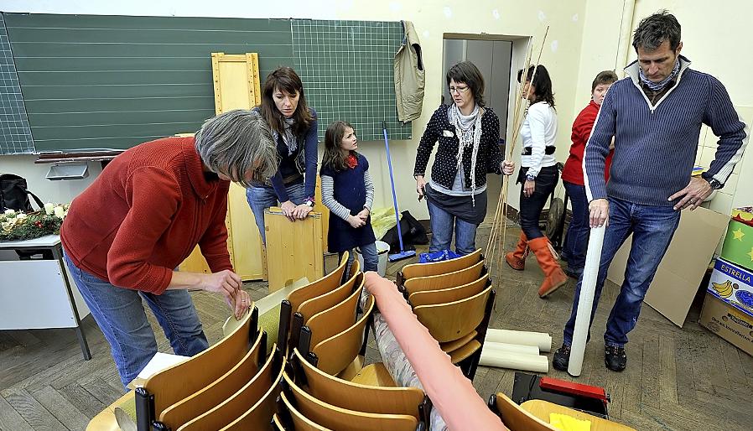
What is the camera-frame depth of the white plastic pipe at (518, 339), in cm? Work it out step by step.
Edge pixels: (486, 331), (552, 343)
Physical span across the line of sight ≈ 39.0 cm
Span in pixels = √((552 − 486)² + (343 − 331)²) = 67 px
Focal length ≈ 440 px
Depth = focal length × physical span ÷ span in pixels = 440 × 39.0 ÷ 67 = 256.1 cm
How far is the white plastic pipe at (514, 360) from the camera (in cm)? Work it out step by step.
Edge pixels: (480, 356), (549, 364)
Physical span across the line of sight ≈ 37.7 cm
Span in pixels = √((549 − 480)² + (364 − 356)²) = 69 px
Depth = focal length × physical span ÷ span in pixels = 440 × 37.7 ÷ 69 = 240.4 cm
